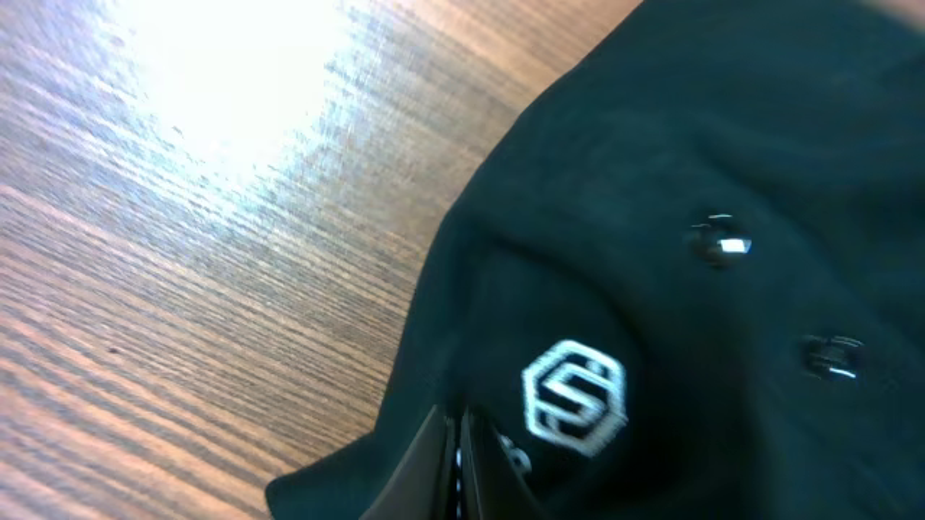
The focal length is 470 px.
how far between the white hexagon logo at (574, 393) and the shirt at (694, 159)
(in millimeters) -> 74 mm.
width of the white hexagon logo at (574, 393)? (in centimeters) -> 3.2 cm.
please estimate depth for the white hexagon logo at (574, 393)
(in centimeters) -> 12.4 cm.
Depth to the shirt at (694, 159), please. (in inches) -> 5.2 in.
